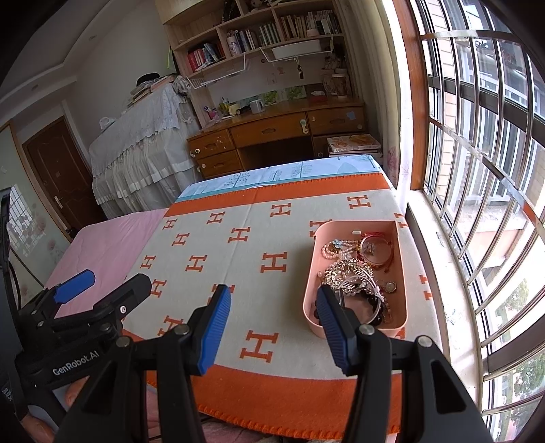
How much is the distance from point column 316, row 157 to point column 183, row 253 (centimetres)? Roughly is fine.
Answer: 104 cm.
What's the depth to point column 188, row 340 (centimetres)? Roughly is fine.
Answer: 7 cm.
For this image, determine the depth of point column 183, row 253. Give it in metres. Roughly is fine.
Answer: 0.45 m.
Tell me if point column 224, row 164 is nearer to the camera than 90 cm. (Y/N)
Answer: N.
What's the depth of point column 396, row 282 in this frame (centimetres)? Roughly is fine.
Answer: 26 cm.
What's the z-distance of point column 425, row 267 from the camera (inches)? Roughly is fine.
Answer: 27 in.
